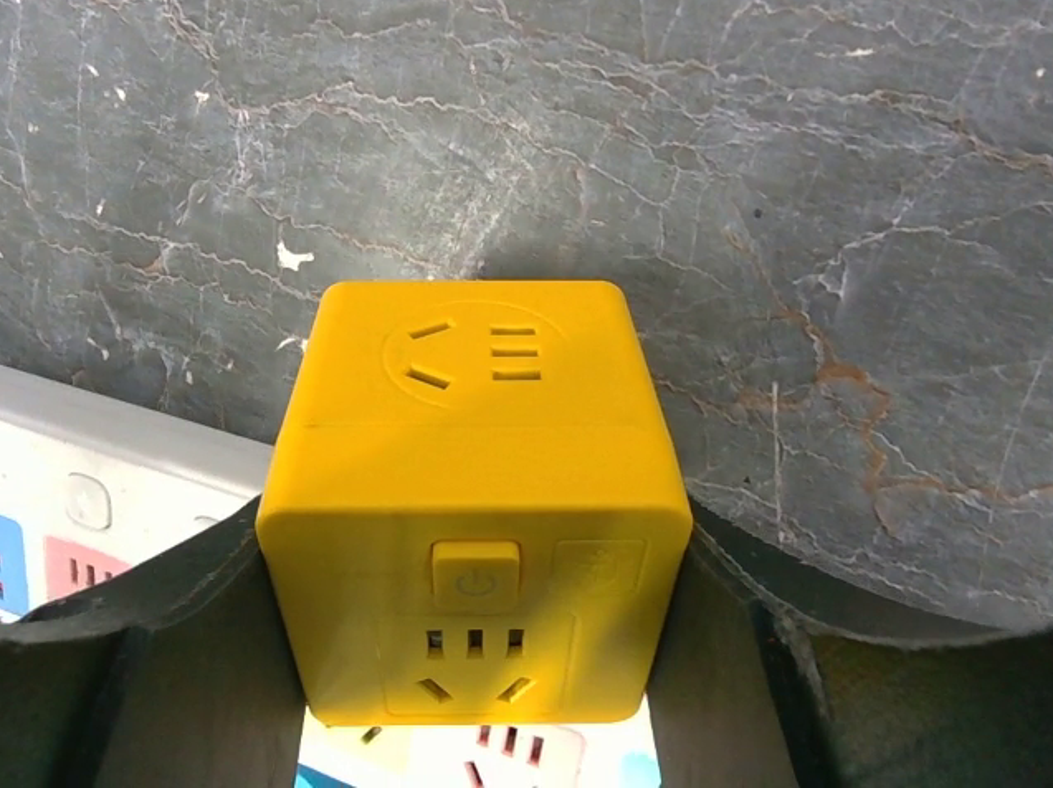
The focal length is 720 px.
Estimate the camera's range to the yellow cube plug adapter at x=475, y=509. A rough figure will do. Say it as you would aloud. Nine centimetres
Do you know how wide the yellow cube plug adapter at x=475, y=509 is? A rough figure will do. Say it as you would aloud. Six centimetres
